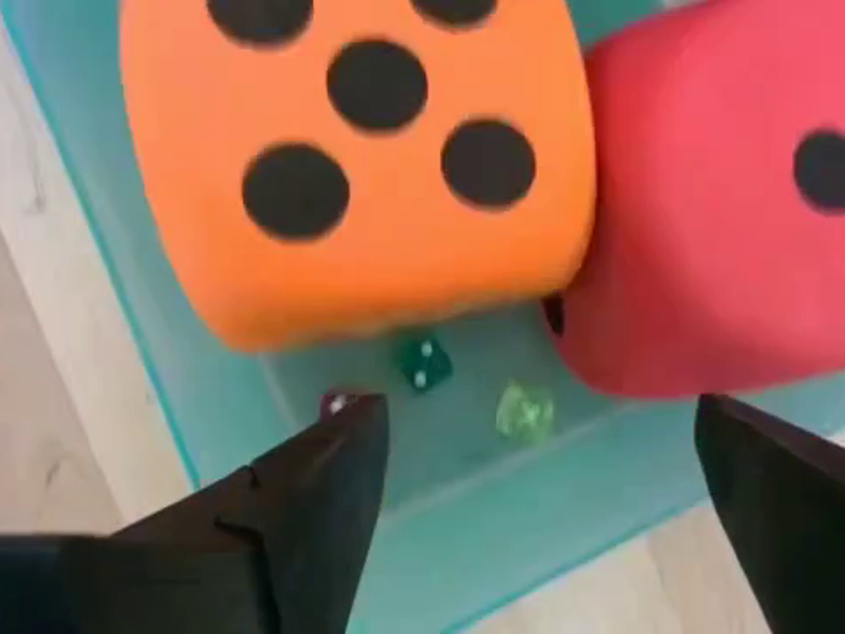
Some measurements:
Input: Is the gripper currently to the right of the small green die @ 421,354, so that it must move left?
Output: yes
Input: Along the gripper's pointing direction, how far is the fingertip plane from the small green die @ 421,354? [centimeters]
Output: 6.1 cm
